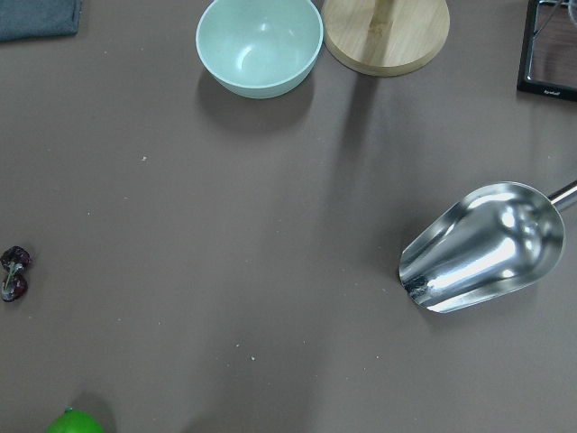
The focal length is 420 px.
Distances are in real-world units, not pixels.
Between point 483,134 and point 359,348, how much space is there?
0.264m

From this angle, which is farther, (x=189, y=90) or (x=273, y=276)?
(x=189, y=90)

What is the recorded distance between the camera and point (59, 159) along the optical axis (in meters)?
0.476

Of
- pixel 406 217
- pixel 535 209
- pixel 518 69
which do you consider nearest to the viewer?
pixel 535 209

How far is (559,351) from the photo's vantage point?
0.385 meters

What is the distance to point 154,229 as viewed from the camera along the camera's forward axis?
0.444 m

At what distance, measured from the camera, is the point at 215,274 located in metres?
0.426

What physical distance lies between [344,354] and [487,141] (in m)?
0.271

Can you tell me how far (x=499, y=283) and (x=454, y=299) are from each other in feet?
0.139

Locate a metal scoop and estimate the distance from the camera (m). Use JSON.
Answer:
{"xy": [482, 247], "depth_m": 0.389}

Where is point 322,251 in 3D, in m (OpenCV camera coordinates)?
(0.033, 0.037, 0.426)

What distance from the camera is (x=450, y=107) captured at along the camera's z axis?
464 mm

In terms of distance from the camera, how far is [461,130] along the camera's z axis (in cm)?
45.5

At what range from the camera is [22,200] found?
46.4 centimetres

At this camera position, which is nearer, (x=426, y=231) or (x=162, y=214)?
(x=426, y=231)

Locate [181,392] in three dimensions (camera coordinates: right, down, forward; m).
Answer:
(-0.102, 0.169, 0.396)

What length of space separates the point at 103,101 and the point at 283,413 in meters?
0.400

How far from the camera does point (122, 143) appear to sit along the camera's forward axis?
1.563 feet
